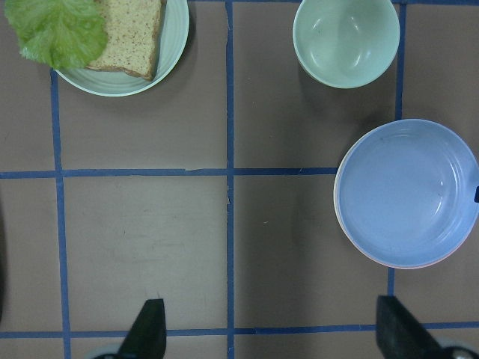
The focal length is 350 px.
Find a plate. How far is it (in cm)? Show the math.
Location: (406, 182)
Edge pixels: (406, 120), (406, 268)
Size in pixels = 268 - 120 = 148 px
Real size ≈ 20.5 cm
Depth = focal length × real size / size in pixels = 350 × 20.5 / 148 = 48.5 cm
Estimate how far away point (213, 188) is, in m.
0.500
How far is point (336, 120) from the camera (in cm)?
49.8
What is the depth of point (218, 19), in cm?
47.9
